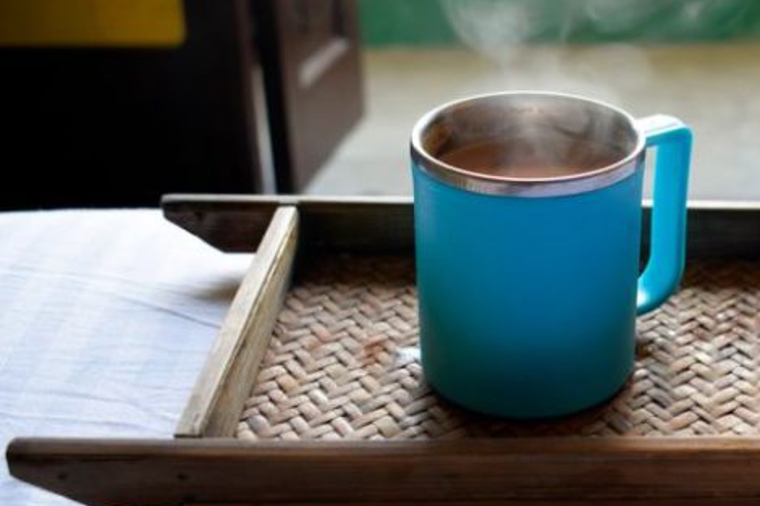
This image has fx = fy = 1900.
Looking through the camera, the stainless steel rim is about 64 cm away.
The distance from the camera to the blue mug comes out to 65 cm.
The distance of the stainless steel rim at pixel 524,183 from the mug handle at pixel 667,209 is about 9 cm.
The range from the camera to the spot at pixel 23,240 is 83 cm.
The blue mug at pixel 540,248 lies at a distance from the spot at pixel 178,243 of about 25 cm.
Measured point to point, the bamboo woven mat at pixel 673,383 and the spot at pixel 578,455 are 9 cm apart.
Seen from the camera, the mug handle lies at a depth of 72 cm.
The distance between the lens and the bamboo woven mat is 71 cm.
